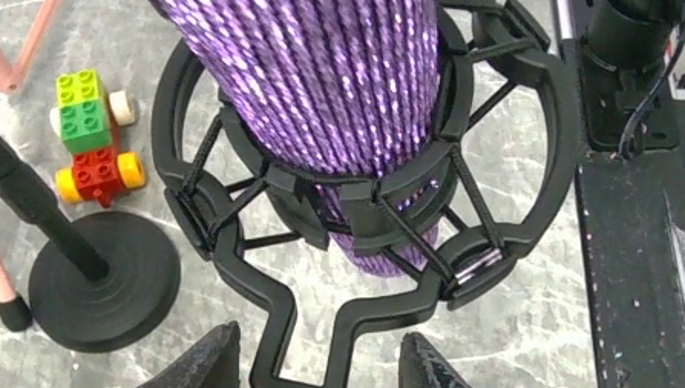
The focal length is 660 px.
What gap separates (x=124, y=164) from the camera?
0.516m

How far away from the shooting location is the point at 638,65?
1.773ft

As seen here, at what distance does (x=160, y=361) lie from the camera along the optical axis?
0.456 m

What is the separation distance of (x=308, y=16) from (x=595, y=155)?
1.581 ft

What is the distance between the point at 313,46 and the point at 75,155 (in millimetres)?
471

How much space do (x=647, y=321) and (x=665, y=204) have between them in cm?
9.7

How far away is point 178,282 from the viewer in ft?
1.592

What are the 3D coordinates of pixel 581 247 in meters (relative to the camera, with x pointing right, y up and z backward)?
(0.178, -0.040, -0.488)

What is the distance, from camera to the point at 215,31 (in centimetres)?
9.4

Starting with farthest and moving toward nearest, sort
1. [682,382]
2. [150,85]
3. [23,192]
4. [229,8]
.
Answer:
[150,85], [682,382], [23,192], [229,8]

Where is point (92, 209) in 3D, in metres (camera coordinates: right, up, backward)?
(-0.197, -0.013, -0.525)

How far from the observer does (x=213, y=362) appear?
0.378 feet

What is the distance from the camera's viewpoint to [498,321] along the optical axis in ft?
1.504

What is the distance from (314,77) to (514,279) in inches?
15.86

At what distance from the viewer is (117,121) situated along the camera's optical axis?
55.5 centimetres

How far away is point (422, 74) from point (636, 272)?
1.356 ft

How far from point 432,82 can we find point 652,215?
1.406ft

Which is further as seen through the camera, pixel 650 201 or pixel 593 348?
pixel 650 201

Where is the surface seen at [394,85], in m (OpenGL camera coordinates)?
(0.009, 0.018, -0.111)

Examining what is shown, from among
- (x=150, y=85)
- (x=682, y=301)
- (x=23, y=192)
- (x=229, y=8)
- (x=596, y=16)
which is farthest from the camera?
(x=150, y=85)

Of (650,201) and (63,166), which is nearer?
(650,201)

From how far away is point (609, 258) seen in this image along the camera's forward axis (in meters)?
0.478

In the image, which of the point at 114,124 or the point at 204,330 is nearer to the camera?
the point at 204,330
